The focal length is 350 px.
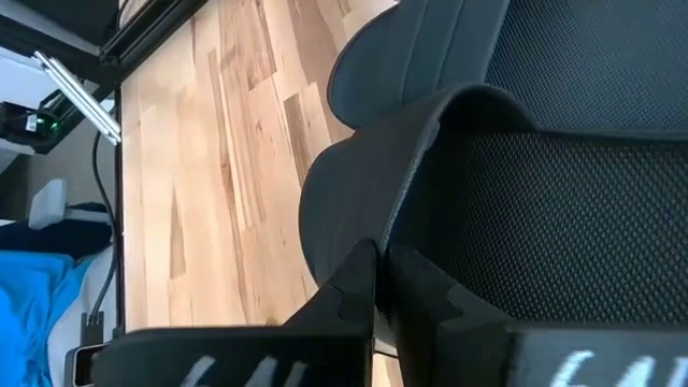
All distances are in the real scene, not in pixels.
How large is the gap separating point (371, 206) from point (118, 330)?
0.485 m

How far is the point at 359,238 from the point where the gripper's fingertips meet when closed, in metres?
0.010

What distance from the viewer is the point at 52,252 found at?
952 millimetres

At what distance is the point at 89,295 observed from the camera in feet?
2.694

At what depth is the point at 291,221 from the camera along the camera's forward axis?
0.329 metres

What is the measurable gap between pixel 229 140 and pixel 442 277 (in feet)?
1.202

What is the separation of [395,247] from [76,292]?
102.5 centimetres

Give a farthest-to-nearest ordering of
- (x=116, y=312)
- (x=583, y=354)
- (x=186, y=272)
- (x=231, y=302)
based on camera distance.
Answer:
(x=116, y=312) > (x=186, y=272) > (x=231, y=302) > (x=583, y=354)

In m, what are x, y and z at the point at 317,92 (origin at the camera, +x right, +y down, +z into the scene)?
(-0.031, -0.099, 0.338)

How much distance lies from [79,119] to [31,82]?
83mm

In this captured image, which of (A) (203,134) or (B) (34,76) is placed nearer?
(A) (203,134)

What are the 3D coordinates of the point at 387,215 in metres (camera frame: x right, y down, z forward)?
(0.011, 0.006, 0.103)

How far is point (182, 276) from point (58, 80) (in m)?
0.366

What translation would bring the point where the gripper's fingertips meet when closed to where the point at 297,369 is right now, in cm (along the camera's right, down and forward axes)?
(-1.6, 0.0, -7.3)

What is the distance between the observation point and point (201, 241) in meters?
0.395

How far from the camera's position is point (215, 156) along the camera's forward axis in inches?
16.05

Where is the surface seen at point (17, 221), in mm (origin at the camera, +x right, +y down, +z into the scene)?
(-935, 76, 971)

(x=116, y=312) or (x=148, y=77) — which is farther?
(x=148, y=77)

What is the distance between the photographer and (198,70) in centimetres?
45.7

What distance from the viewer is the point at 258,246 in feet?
1.138

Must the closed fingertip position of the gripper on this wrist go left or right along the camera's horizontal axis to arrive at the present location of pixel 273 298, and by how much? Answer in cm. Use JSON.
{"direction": "left", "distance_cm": 8.1}

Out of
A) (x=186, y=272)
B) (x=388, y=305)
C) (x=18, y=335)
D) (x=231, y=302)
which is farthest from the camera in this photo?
(x=18, y=335)

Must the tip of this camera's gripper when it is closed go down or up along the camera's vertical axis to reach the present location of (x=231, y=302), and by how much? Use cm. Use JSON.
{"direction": "down", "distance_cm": 9.1}

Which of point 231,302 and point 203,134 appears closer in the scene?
point 231,302

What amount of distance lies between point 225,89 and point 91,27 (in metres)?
0.316

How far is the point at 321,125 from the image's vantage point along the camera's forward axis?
328 mm

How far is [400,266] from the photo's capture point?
3.34 inches
